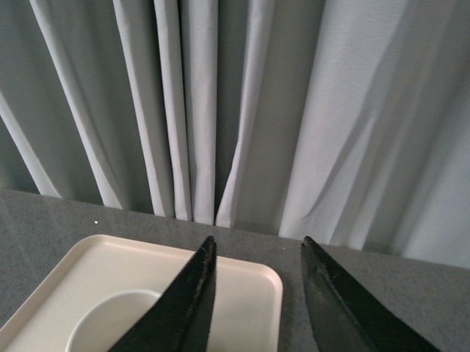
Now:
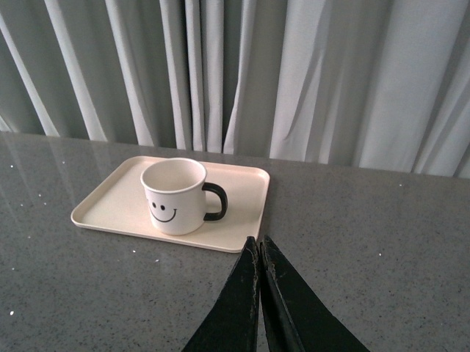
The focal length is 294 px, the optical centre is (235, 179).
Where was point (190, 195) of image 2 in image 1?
out of view
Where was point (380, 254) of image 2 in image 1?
out of view
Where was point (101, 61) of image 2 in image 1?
[45, 97]
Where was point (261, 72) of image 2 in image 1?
[272, 127]
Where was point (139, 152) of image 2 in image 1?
[102, 218]
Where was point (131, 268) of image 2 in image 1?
out of view
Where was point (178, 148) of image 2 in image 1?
[156, 214]
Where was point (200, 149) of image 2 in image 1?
[184, 218]
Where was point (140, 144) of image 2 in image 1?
[105, 204]
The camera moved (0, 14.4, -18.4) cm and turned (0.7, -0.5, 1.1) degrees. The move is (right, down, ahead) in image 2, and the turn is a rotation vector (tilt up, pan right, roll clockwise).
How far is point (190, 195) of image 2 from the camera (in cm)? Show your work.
Same point in image 1: out of view, so can't triangulate
Estimated depth ≈ 40.3 cm
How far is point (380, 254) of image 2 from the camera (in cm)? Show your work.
Same point in image 1: out of view, so can't triangulate
Estimated depth ≈ 41.3 cm
